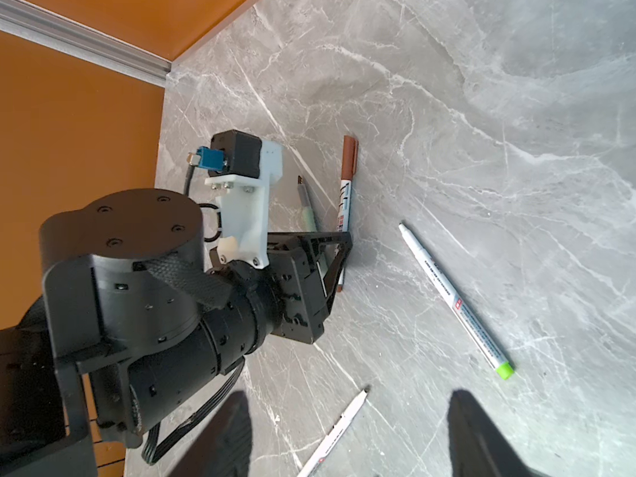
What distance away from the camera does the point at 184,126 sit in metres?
0.670

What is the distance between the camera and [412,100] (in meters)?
0.326

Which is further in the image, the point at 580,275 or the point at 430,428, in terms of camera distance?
the point at 430,428

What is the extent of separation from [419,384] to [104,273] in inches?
9.13

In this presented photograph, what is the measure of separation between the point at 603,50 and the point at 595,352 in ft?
0.571

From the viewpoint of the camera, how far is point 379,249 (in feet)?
1.126

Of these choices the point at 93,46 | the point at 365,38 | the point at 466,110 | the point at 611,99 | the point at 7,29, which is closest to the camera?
the point at 611,99

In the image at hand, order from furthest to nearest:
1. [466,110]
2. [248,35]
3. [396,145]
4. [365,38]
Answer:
[248,35] → [365,38] → [396,145] → [466,110]

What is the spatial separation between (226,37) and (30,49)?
347 millimetres

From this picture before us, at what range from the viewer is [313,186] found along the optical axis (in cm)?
41.4

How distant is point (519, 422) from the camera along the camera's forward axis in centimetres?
25.1

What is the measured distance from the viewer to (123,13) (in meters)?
0.653

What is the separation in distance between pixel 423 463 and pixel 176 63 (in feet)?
2.351

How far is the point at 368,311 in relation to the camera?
349 mm

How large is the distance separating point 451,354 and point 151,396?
19.7cm

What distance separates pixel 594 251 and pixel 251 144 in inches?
9.18

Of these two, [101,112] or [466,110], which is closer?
[466,110]

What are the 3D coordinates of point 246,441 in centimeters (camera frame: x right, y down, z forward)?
(-1.6, 4.5, 10.0)

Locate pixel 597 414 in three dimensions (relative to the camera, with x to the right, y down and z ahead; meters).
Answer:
(0.161, 0.093, 0.220)

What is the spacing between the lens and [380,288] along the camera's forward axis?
1.114 ft

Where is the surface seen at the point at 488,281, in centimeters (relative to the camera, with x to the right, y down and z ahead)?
(12.2, 2.8, 26.9)

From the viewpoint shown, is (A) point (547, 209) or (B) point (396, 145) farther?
(B) point (396, 145)

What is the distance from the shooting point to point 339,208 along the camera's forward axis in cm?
37.0
